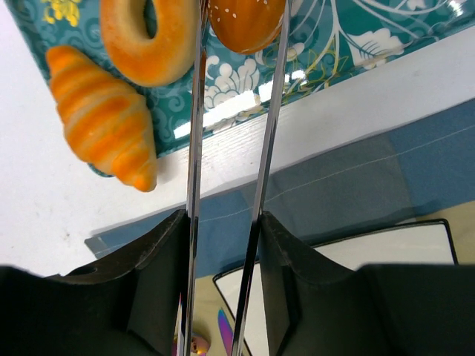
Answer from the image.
Splitting the photo down the middle, which half would be wrong to throw away if the striped croissant is needed, left or right?
(A) right
(B) left
B
Would a person facing the camera need to reach to their right to get the striped croissant?
(A) no
(B) yes
B
